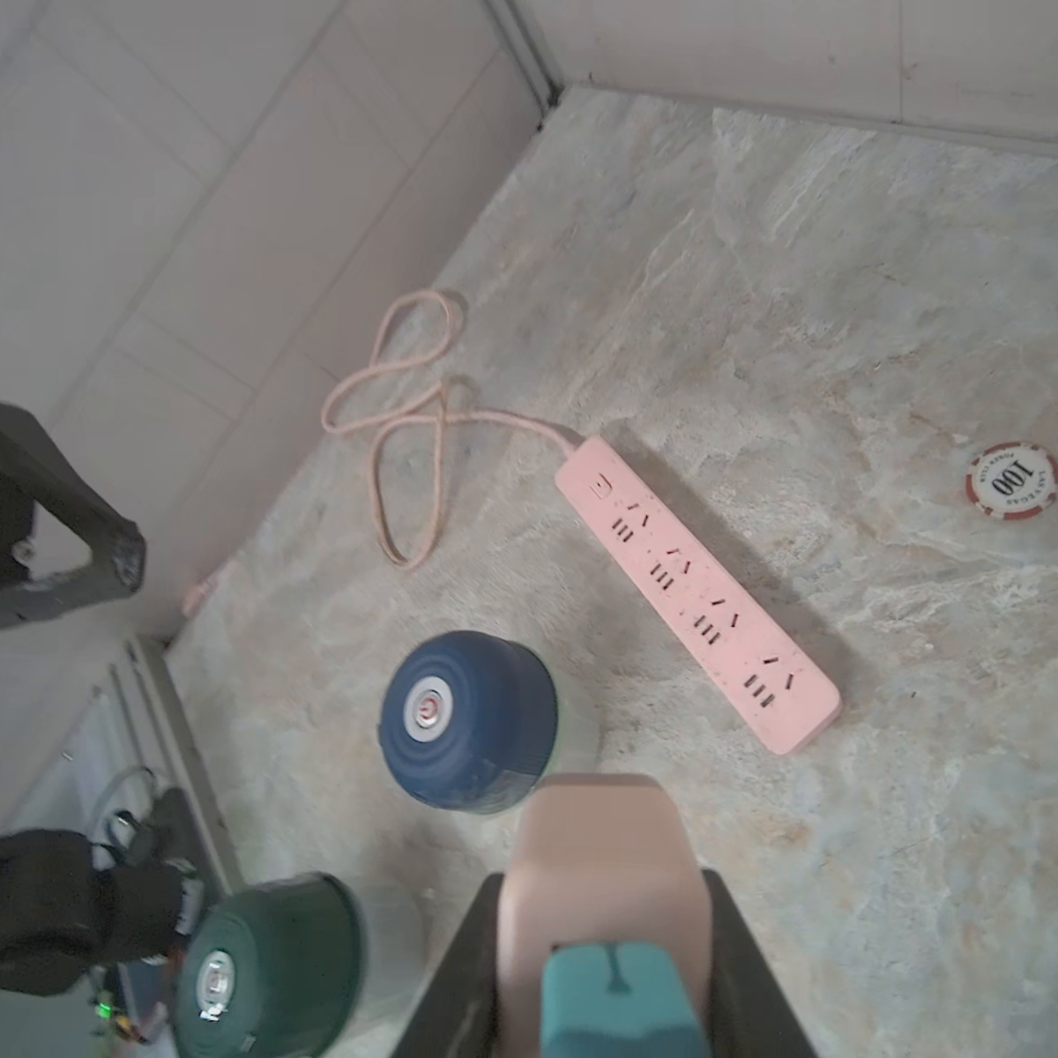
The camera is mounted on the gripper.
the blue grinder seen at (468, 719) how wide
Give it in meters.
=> 0.094m.
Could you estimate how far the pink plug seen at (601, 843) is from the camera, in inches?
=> 3.2in.
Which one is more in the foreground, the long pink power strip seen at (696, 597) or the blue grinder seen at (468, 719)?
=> The blue grinder.
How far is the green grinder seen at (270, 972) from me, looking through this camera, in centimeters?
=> 30.1cm.
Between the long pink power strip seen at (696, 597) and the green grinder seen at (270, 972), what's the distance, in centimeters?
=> 28.6cm.
